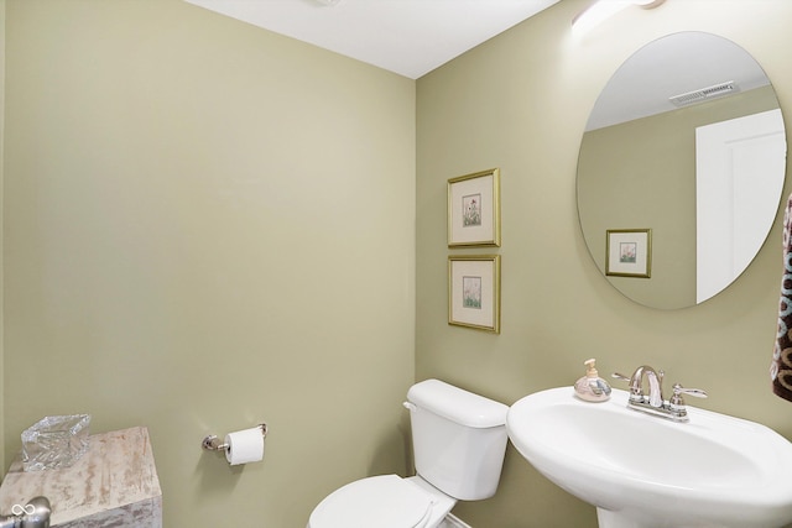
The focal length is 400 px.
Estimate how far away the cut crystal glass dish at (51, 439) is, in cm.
119.4
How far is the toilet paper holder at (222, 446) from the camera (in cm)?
157.5
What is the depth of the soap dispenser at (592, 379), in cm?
129.3
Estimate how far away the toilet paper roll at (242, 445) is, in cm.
156.0
